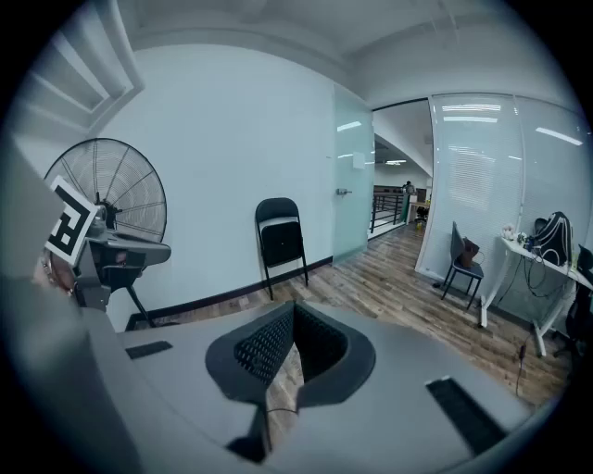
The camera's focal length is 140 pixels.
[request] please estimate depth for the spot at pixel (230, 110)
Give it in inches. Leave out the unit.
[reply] 33.9
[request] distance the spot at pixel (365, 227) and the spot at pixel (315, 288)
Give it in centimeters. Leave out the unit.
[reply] 130.3
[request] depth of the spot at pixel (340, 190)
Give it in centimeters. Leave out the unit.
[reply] 154.4
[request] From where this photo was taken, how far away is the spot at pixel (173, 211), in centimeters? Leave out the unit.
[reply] 87.2
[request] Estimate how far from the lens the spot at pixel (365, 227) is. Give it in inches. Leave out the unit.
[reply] 82.7
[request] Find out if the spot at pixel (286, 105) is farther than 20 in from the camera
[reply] Yep
